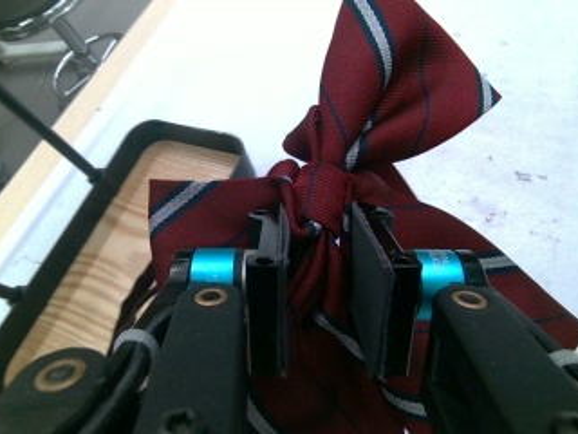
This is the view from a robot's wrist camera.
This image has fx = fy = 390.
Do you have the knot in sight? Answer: Yep
